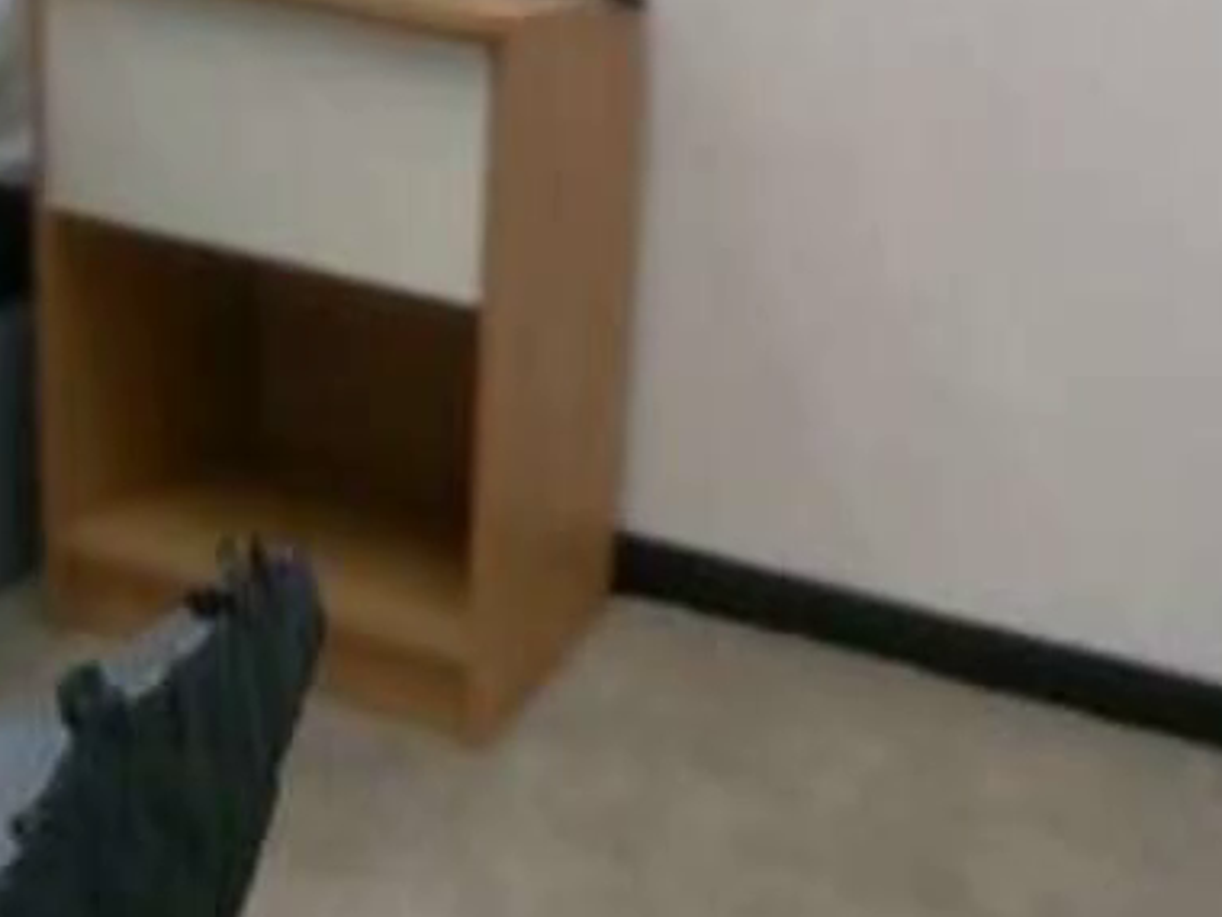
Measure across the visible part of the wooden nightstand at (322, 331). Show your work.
Actual size ≈ 48.1 cm
Edges: (36, 316), (624, 347)
Size in the image = √((624 - 36)² + (347 - 316)²) = 589 px
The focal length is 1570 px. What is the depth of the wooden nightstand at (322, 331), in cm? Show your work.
Depth = focal length · actual size / size in the image = 1570 · 48.1 / 589 = 128.2 cm
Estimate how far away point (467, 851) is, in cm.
114.0
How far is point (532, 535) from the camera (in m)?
1.318
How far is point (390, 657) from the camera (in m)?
1.262
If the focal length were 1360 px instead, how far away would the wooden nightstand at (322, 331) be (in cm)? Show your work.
Depth = focal length · actual size / size in the image = 1360 · 48.1 / 589 = 111.1 cm
